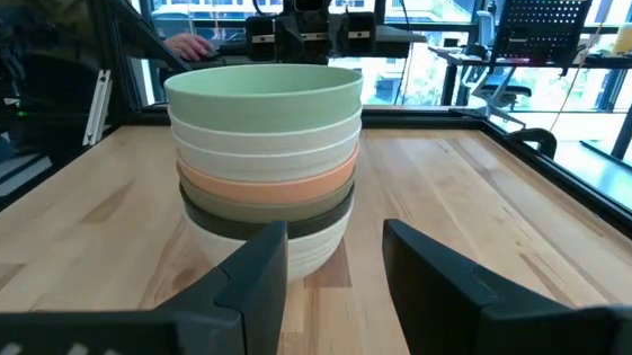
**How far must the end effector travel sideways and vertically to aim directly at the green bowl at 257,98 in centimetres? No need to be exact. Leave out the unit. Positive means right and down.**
[-4, -2]

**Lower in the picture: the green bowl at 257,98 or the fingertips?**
the fingertips

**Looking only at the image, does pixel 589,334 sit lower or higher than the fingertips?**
lower

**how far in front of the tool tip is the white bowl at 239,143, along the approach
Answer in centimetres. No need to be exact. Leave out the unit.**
12

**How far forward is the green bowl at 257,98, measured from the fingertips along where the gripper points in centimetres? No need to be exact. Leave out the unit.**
12

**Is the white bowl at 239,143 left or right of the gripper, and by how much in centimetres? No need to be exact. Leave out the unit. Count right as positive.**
-5

